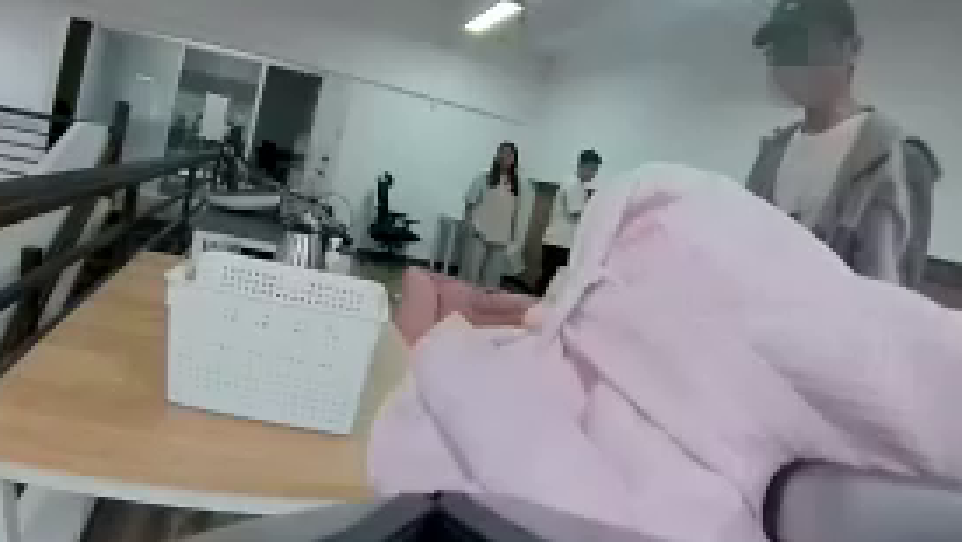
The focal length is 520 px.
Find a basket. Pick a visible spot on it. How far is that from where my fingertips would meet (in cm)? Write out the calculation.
Where the fingertips would meet: at (464, 479), depth ~ 11.0 cm
Basket: at (264, 340), depth ~ 77.8 cm
Ahead = object depth - fingertip depth = 77.8 - 11.0 = 66.8 cm
Right of the fingertips ~ -26.0 cm
Down from the fingertips ~ 10.4 cm
Distance = sqrt(ahead**2 + right**2 + down**2) = sqrt(66.8**2 + (-26.0)**2 + 10.4**2) = 72.4 cm
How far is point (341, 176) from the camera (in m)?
6.504
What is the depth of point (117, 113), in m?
5.434
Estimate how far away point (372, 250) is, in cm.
645.1
